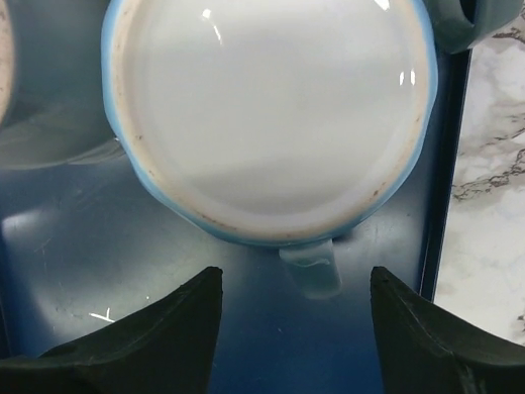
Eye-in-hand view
If tape were laid horizontally from the left edge of the picture, which would it reach only using more tape, the crowding grey mug at (26, 91) or the upturned light-blue glazed ceramic mug at (274, 101)?
The upturned light-blue glazed ceramic mug
If someone who confuses left with right were asked to point at the object on the right here, which would they point at, the crowding grey mug at (26, 91) or the upturned light-blue glazed ceramic mug at (274, 101)?
The crowding grey mug
